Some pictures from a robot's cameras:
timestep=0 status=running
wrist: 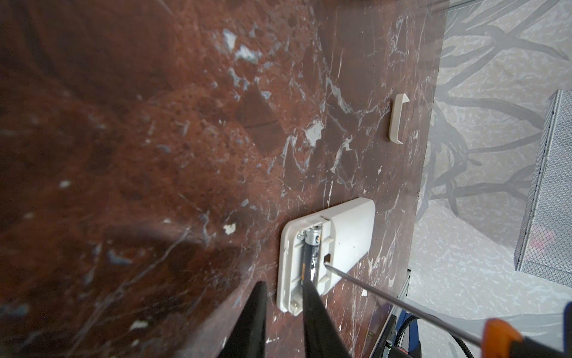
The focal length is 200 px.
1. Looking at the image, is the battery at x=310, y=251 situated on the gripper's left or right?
Right.
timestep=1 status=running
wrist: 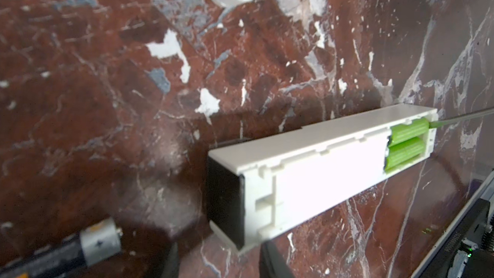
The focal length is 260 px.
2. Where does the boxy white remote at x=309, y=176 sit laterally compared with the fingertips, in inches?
1.4 inches right.
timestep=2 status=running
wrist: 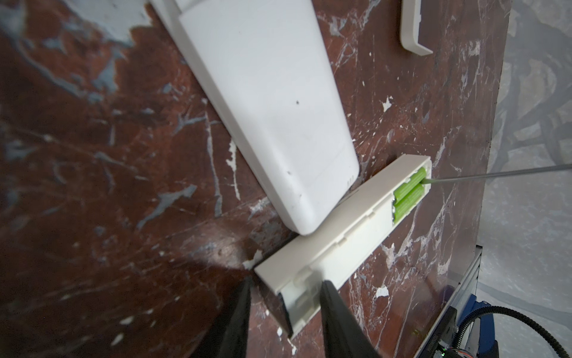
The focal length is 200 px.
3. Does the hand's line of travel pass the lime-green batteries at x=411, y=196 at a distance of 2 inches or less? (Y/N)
N.
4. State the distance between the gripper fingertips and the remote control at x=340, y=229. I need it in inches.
1.6 inches.
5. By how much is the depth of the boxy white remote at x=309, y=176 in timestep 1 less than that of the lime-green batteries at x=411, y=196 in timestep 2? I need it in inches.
2.0 inches.
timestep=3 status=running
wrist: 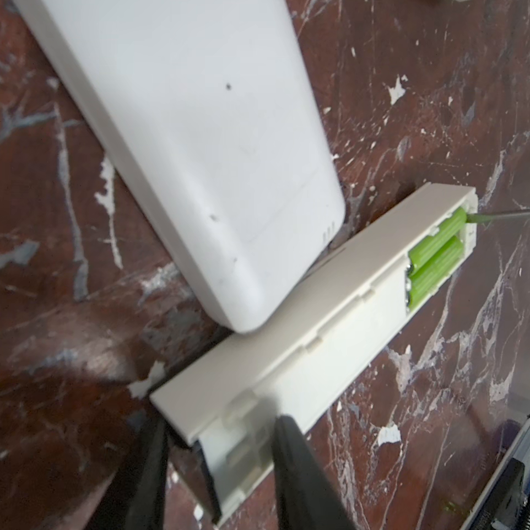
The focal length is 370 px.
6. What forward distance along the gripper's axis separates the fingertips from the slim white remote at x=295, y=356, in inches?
0.4 inches.
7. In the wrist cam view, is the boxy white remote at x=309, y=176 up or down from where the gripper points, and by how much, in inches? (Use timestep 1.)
1.0 inches up.
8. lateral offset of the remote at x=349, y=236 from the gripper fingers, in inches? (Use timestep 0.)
2.0 inches right.
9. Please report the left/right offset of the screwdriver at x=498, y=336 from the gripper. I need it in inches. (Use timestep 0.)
2.7 inches right.
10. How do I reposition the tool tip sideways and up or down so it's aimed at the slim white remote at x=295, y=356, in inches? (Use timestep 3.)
0.8 inches right, 0.6 inches up.
